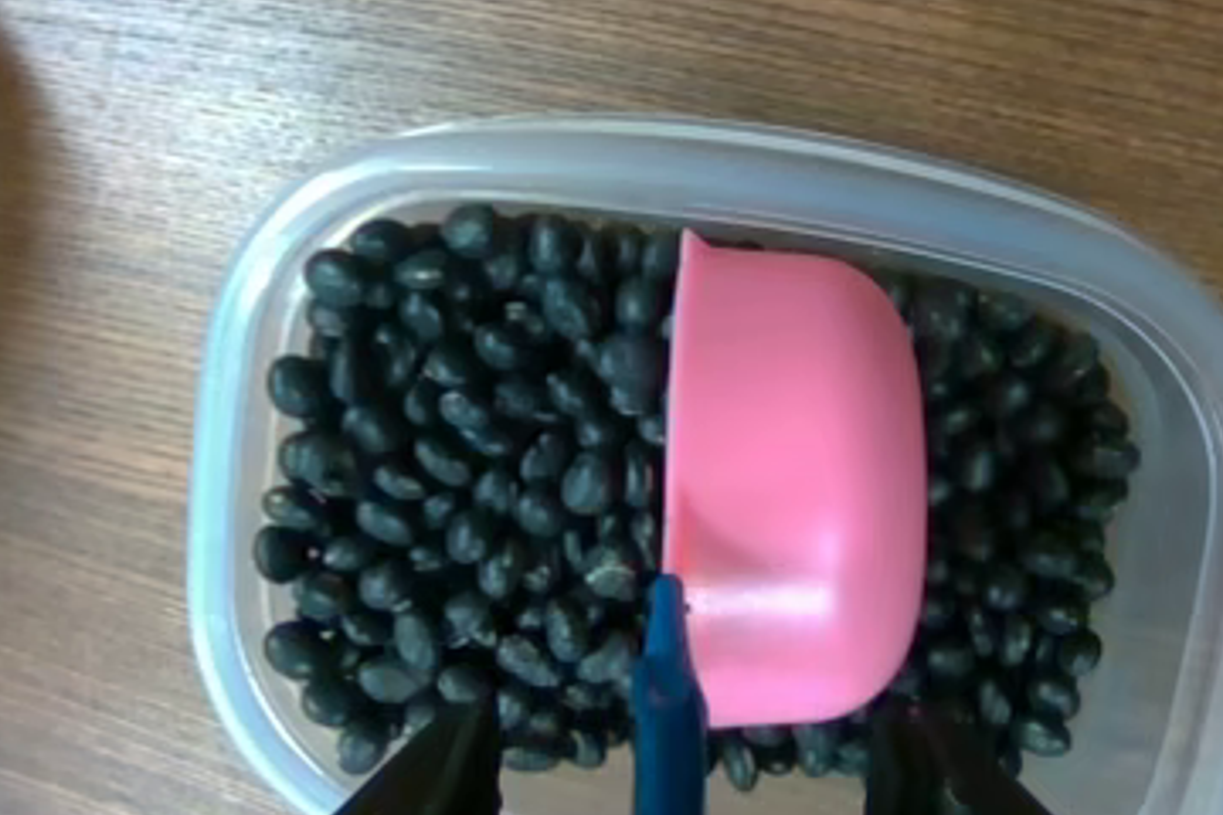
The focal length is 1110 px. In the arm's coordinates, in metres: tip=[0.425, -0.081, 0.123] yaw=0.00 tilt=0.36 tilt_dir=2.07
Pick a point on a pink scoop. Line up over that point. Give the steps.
Pink scoop: pixel (796, 463)
Going straight down, the gripper lands at: (767, 583)
Offset right in the image: about 0.004 m
Offset up in the image: about 0.015 m
Image right, in the arm's axes = (cos(yaw), sin(yaw)) = (cos(0.00), sin(0.00)) = (1.000, 0.000)
Image up, in the arm's axes = (-sin(yaw), cos(yaw)) = (0.000, 1.000)
Move = offset right * image right + offset up * image up = 0.004 * (1.000, 0.000) + 0.015 * (0.000, 1.000) = (0.004, 0.015) m
Goal = tip + move = (0.425, -0.081) + (0.004, 0.015) = (0.429, -0.066) m
Length of the move = sqrt(0.004^2 + 0.015^2) = 0.016 m
Lined up to begin with (within 0.02 m)? 0.016 < 0.02, so yes
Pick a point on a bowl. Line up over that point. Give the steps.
Bowl: pixel (871, 205)
Going straight down, the gripper lands at: (767, 583)
Offset right in the image: about 0.012 m
Offset up in the image: about 0.049 m
Image right, in the arm's axes = (cos(yaw), sin(yaw)) = (cos(0.00), sin(0.00)) = (1.000, 0.000)
Image up, in the arm's axes = (-sin(yaw), cos(yaw)) = (0.000, 1.000)
Move = offset right * image right + offset up * image up = 0.012 * (1.000, 0.000) + 0.049 * (0.000, 1.000) = (0.012, 0.049) m
Goal = tip + move = (0.425, -0.081) + (0.012, 0.049) = (0.437, -0.032) m
Length of the move = sqrt(0.012^2 + 0.049^2) = 0.050 m
Lined up to begin with (within 0.02 m)? 0.050 >= 0.02, so no
